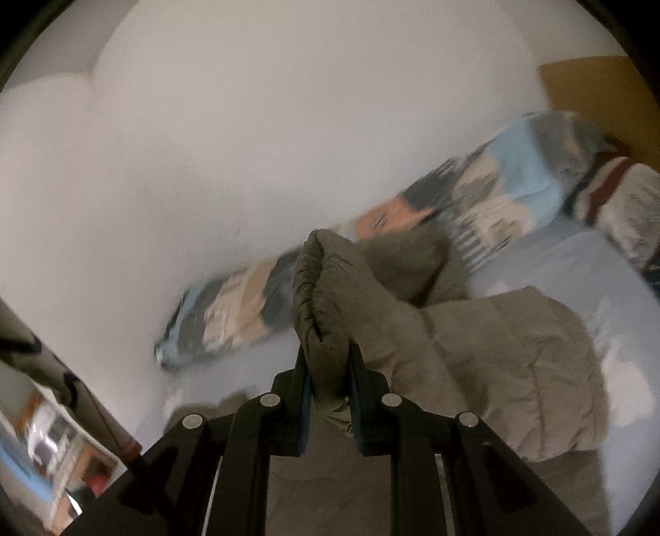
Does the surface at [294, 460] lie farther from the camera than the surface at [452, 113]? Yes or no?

No.

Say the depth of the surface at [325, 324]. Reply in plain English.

That's 11.5 cm.

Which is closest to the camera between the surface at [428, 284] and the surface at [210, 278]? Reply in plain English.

It's the surface at [428, 284].

